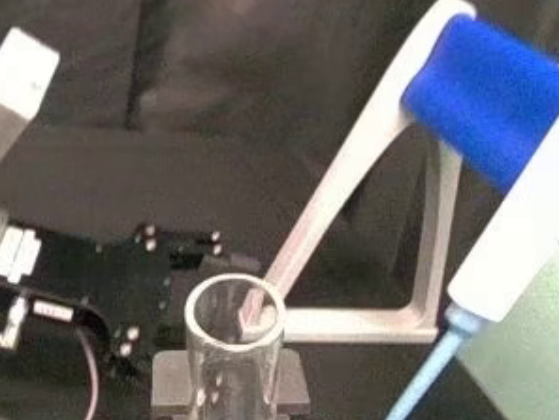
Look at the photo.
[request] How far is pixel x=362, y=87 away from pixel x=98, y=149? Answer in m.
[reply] 0.314 meters
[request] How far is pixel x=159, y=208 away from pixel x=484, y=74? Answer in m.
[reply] 0.368 meters
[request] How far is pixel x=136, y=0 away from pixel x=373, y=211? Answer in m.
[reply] 0.421 meters
